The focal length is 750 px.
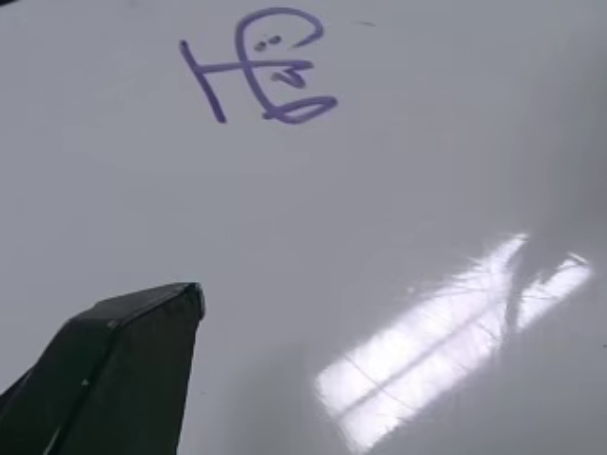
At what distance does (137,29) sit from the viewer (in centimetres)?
20.4

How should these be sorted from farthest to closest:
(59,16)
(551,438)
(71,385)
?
1. (59,16)
2. (551,438)
3. (71,385)

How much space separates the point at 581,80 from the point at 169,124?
0.12 meters

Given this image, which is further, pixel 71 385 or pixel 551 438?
pixel 551 438

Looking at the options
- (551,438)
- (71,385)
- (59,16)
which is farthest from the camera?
(59,16)

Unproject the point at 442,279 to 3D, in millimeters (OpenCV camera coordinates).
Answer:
(34, 13, 177)

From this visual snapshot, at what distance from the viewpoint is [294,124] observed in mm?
196

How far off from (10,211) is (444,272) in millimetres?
100

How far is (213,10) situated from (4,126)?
2.48 inches

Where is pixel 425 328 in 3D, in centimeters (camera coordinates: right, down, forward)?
(2.8, 2.3, 17.0)

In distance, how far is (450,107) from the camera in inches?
8.04

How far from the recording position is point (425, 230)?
184mm

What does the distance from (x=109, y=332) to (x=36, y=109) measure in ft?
0.41

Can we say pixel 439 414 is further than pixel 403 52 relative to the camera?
No

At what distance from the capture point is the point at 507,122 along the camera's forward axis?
0.20m

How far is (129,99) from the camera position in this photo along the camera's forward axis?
19.4 cm

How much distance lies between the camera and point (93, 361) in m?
0.07

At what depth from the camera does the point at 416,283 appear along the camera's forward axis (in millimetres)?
176

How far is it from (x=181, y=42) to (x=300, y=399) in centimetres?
10.2

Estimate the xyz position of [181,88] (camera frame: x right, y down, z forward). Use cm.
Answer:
(-3.1, -3.6, 19.7)

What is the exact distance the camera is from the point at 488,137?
200 mm

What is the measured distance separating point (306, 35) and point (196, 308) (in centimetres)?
12.3

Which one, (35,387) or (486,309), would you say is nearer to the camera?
(35,387)
